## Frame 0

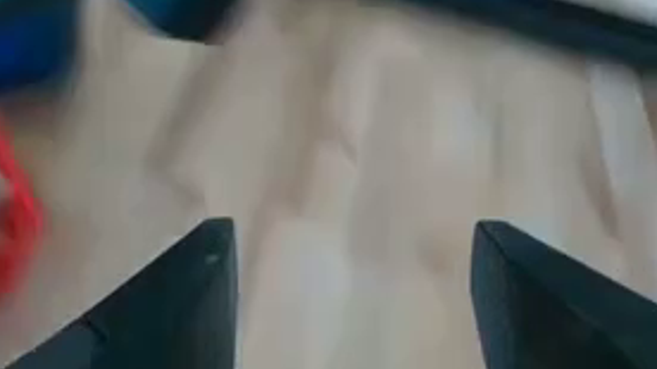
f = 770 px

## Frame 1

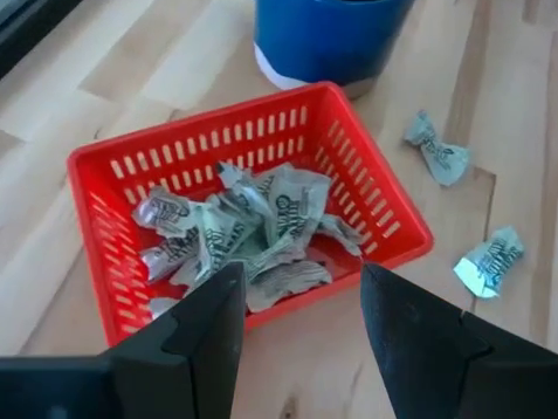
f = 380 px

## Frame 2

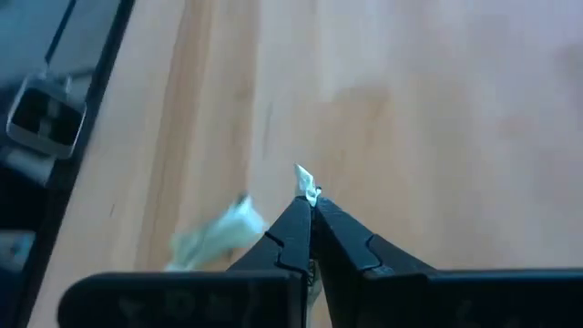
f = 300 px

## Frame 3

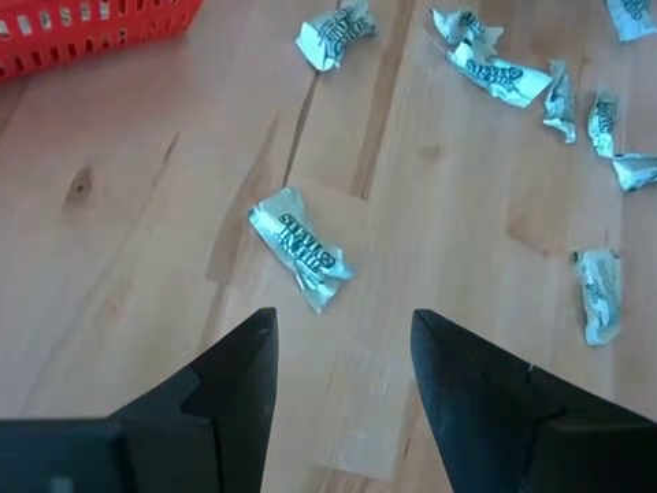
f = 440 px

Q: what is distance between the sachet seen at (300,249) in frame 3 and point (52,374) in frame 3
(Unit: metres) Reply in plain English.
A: Straight line: 0.111 m.
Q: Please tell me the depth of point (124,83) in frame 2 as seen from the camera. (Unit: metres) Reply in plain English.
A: About 0.242 m from the camera.
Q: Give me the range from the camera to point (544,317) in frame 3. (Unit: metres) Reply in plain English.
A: It's 0.259 m away.
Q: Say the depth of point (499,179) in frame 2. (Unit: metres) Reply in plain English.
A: It's 0.138 m away.
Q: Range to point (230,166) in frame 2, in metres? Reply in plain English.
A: Maybe 0.182 m.
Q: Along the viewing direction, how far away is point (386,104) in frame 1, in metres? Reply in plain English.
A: 0.294 m.
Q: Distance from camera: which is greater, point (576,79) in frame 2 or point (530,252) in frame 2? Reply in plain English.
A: Point (576,79) in frame 2, I'd say.
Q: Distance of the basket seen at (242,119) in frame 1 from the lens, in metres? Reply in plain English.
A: The basket seen at (242,119) in frame 1 sits about 0.214 m away.
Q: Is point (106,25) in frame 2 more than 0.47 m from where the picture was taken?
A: No
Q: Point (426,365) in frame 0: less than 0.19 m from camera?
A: No
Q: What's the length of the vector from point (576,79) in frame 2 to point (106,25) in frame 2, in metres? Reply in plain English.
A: That's roughly 0.361 m.
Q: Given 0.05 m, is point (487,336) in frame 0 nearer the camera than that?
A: No
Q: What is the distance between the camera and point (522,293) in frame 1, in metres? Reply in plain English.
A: That's 0.234 m.
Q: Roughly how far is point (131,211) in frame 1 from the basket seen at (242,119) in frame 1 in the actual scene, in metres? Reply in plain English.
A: I get 0.088 m.
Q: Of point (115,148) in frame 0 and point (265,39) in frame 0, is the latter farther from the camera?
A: Yes
